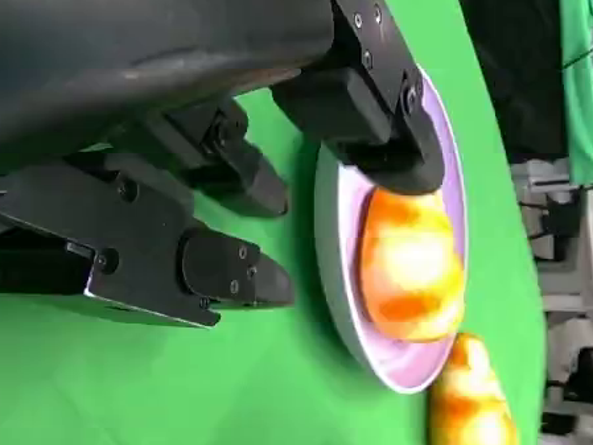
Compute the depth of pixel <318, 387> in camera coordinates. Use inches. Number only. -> 10.0
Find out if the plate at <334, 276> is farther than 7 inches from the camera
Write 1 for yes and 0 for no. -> 1
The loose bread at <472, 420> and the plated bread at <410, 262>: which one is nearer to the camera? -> plated bread
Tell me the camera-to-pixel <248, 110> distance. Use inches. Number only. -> 8.8
